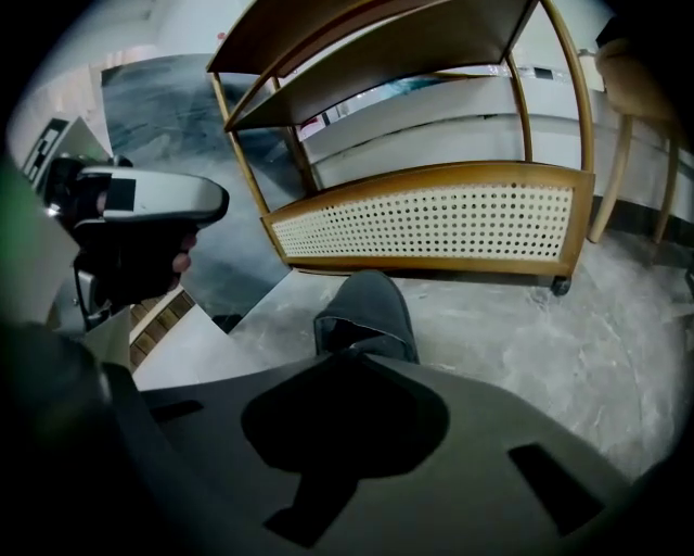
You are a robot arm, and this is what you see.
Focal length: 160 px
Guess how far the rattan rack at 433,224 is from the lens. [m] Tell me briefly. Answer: The distance between the lens and the rattan rack at 433,224 is 0.213 m.
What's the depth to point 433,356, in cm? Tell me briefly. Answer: The z-distance from the camera to point 433,356 is 18.6 cm.
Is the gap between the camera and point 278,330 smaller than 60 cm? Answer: yes
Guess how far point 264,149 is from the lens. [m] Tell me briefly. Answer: Measured from the camera, point 264,149 is 0.401 m away.
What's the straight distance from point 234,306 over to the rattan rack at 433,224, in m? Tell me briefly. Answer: The straight-line distance between point 234,306 and the rattan rack at 433,224 is 0.488 m.
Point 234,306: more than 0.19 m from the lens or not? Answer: yes
